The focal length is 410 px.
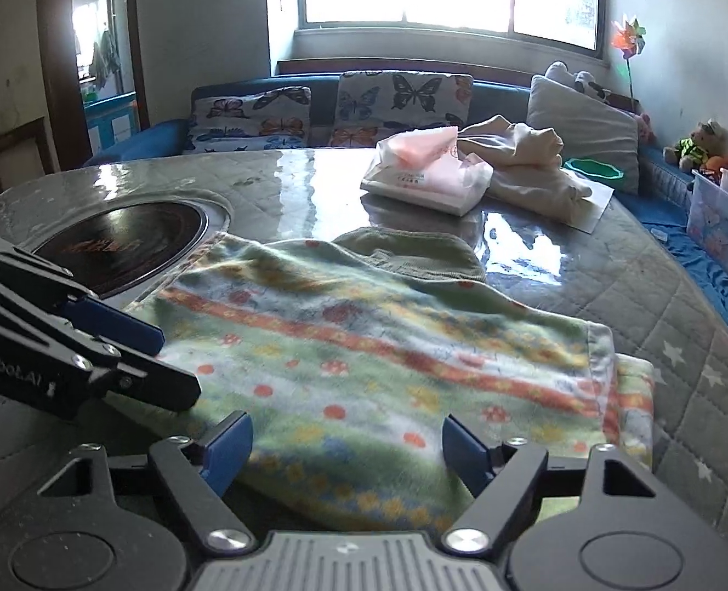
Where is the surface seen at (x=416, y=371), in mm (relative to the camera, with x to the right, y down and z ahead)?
(25, 36, 192)

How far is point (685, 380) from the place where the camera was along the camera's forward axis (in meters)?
0.203

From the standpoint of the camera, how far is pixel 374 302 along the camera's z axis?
22.9 centimetres

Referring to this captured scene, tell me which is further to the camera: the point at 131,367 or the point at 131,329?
the point at 131,329

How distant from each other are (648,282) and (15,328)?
0.422m

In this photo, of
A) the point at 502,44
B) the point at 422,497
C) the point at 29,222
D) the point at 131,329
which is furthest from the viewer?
the point at 502,44

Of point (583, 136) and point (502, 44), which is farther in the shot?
point (502, 44)

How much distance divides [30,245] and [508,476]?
55.5 centimetres

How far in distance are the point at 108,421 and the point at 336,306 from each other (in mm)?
143

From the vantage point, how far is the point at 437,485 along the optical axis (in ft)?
0.458

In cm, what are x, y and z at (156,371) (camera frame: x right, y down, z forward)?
(-8.4, 3.0, 14.7)

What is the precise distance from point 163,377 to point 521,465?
0.136 meters

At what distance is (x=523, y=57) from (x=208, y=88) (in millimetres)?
1904

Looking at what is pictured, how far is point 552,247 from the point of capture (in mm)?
345

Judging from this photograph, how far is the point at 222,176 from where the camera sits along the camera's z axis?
0.523 m

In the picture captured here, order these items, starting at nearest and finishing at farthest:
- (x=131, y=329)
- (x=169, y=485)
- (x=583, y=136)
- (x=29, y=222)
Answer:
(x=169, y=485)
(x=131, y=329)
(x=29, y=222)
(x=583, y=136)

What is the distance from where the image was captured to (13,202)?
558mm

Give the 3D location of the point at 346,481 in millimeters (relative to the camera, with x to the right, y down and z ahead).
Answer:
(-6, 69, 141)

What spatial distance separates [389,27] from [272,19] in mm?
792

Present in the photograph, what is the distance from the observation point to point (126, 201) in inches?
18.51

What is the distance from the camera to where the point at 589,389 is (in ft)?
0.589

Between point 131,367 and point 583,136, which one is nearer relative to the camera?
point 131,367

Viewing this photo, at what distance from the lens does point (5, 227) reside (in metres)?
0.447
